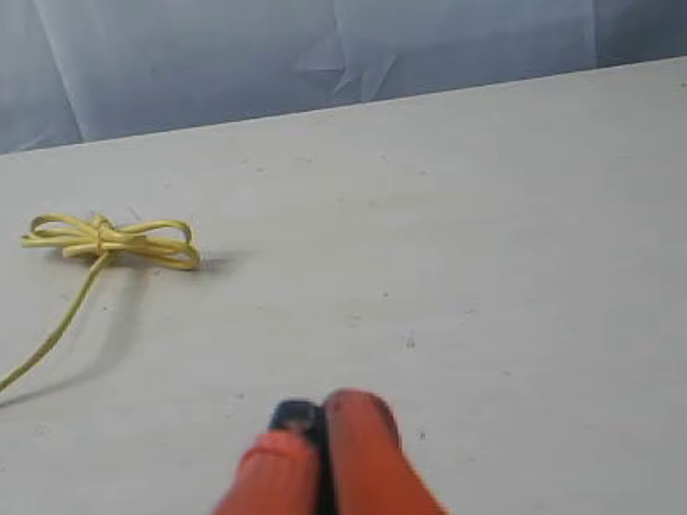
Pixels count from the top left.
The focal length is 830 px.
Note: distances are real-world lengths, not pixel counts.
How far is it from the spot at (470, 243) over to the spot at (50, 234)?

Roughly 10.7 inches.

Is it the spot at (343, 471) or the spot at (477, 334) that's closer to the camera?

The spot at (343, 471).

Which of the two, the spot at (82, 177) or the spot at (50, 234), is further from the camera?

The spot at (82, 177).

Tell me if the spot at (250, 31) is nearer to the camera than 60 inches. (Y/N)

Y.

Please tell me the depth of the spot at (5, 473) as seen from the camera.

Roughly 15.1 inches.

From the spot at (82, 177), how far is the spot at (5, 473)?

Roughly 11.8 inches.

